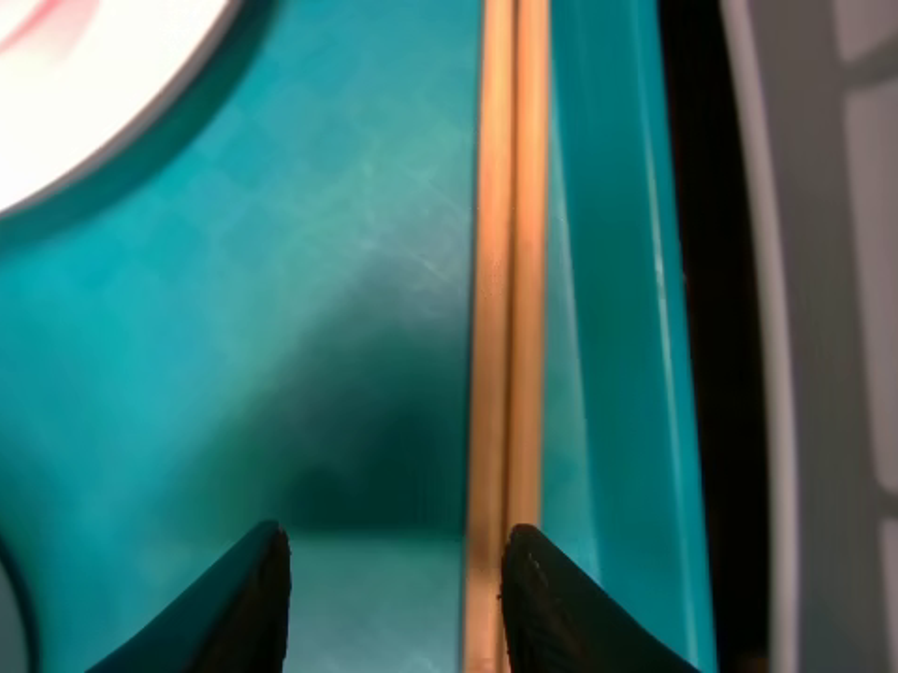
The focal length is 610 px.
Is the thin wooden chopsticks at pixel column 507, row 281 on the gripper's line, within 0.051 meters? (Y/N) -> Y
What's the range from the camera to the flat teal tray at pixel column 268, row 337? Reply in plain English. -> Estimated at 0.128 meters.
side-to-side offset of the flat teal tray from fingertips
Reply in plain English. -> Looks like 0.026 meters to the left.
How far does the arm still need to advance before the fingertips are even with the thin wooden chopsticks? Reply in plain English. -> About 0.045 meters, forward only.
